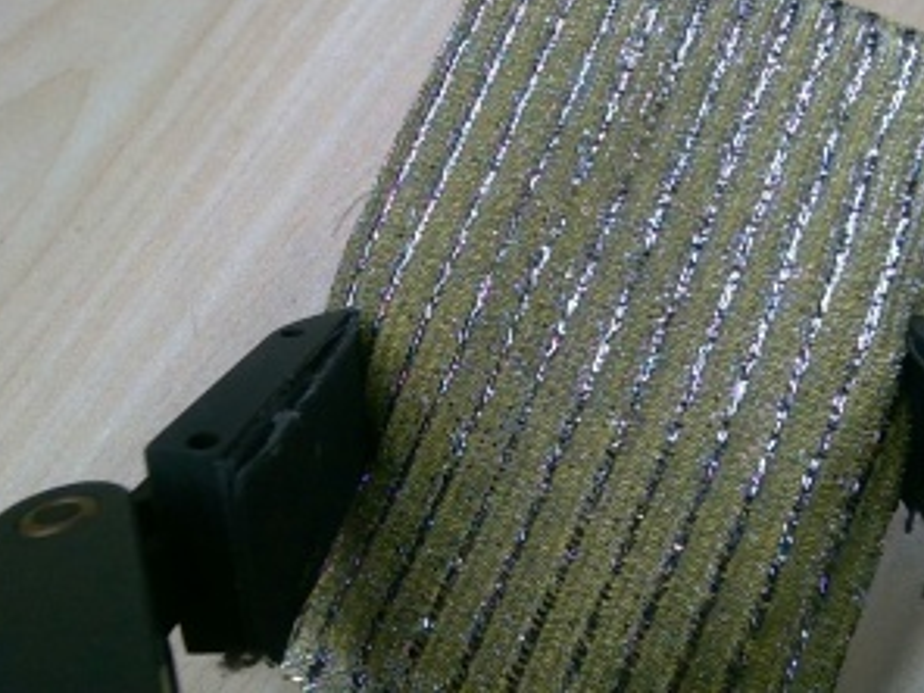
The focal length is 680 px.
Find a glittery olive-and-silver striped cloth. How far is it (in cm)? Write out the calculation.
Pixel: (691, 182)
Opposite edges: (349, 253), (896, 465)
Span in the image = sqrt((896 - 349)**2 + (465 - 253)**2) = 587 px
Real span ~ 8.2 cm
Distance from the camera = focal length * real span / span in the image = 680 * 8.2 / 587 = 9.5 cm
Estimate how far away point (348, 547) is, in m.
0.093
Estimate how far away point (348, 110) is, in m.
0.122
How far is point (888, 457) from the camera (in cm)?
8.8
